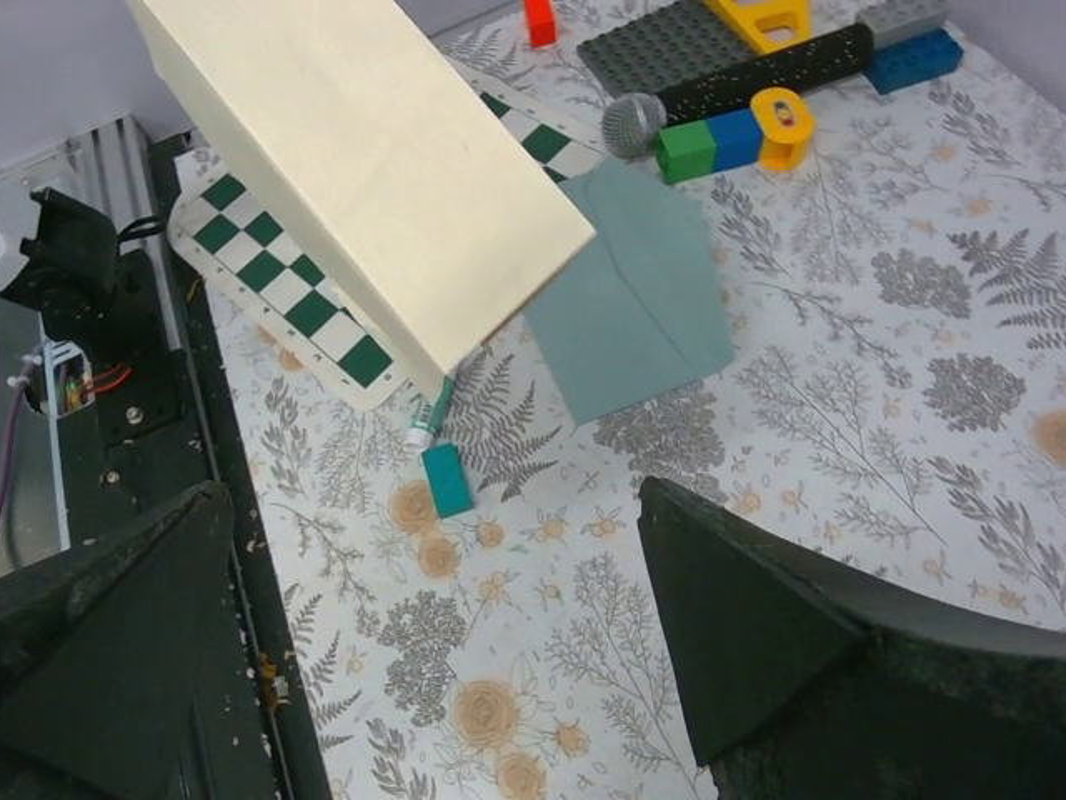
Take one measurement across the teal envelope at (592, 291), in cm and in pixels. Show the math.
True span ≈ 15.2 cm
Edge pixels: (526, 317), (710, 247)
Span in pixels = √((710 − 526)² + (317 − 247)²) = 197 px
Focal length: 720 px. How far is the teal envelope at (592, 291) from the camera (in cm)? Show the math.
Depth = focal length × true span / span in pixels = 720 × 15.2 / 197 = 55.6 cm
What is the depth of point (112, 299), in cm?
56.4
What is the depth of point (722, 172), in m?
0.603
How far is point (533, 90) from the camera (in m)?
0.688
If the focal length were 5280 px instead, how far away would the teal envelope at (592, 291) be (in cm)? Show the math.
Depth = focal length × true span / span in pixels = 5280 × 15.2 / 197 = 407.4 cm
